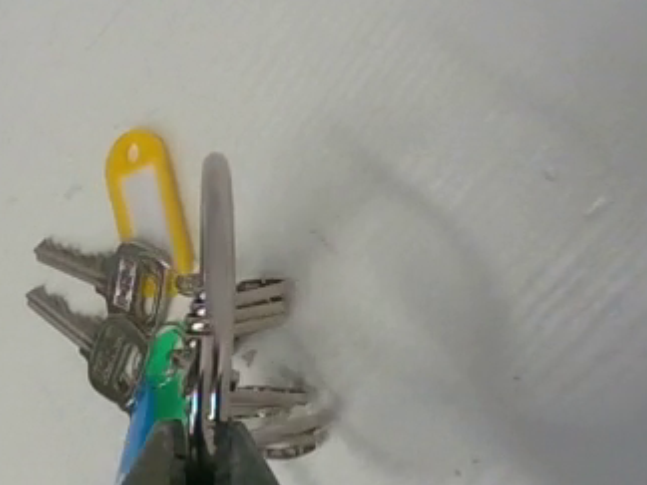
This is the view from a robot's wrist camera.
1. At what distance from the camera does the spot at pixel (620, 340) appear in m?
Close to 0.19 m.
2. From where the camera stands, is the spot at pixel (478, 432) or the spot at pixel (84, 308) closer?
Looks like the spot at pixel (478, 432).
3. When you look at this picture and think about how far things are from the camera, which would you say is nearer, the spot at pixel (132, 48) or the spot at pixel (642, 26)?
Going with the spot at pixel (642, 26).
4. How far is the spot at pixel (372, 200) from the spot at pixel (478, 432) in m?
Around 0.06 m, point to point.
